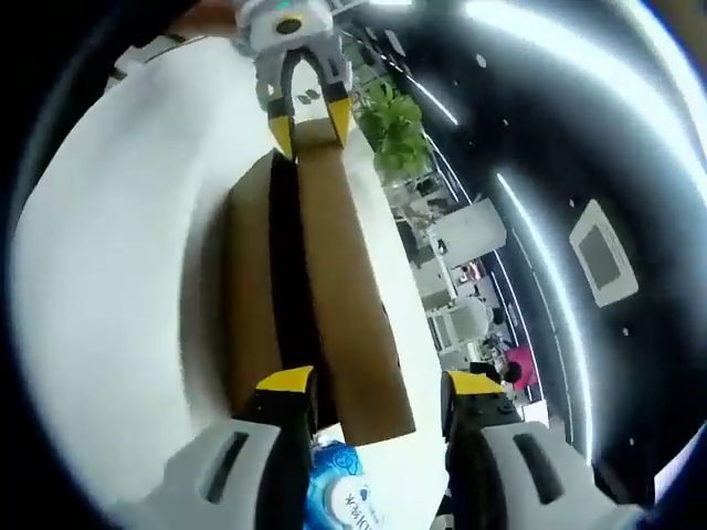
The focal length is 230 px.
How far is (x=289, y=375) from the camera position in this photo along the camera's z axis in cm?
9.4

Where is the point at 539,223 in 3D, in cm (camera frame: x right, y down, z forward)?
(253.8, -68.5, 278.4)

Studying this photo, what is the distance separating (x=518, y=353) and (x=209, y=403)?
336.0cm

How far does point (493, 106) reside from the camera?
2461 mm

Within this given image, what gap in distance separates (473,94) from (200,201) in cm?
415.1

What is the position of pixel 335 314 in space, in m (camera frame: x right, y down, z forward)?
(-0.019, 0.024, 0.123)

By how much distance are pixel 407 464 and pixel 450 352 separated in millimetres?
2428

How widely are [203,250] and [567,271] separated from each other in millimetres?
3680

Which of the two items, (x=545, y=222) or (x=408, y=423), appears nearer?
(x=408, y=423)

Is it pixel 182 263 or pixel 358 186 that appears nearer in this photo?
pixel 182 263

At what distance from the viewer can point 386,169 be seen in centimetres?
70.4

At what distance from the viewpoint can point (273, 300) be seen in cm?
15.6

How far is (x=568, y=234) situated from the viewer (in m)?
2.17

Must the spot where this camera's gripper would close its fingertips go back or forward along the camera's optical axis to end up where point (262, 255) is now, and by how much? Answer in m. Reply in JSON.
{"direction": "forward", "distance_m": 0.047}

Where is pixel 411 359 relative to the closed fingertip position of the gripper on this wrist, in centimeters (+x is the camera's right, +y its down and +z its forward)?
(10.4, 20.5, 49.8)

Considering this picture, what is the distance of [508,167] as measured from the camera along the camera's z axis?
296.9 centimetres

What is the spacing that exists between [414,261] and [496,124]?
8.420ft

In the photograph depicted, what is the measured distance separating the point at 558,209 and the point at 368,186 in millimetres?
2754

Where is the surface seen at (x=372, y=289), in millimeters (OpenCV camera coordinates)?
(1, 11, 127)

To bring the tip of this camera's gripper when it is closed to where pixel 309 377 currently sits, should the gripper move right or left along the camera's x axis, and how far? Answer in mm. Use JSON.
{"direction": "left", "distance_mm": 39}

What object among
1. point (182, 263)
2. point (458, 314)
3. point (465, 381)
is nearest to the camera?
point (465, 381)

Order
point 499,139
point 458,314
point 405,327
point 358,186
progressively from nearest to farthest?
1. point 405,327
2. point 358,186
3. point 458,314
4. point 499,139

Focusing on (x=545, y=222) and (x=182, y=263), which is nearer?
(x=182, y=263)

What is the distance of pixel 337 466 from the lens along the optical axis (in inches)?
6.38

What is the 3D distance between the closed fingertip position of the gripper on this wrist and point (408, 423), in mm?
38

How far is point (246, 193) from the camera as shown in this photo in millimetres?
222

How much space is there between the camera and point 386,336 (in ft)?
0.38
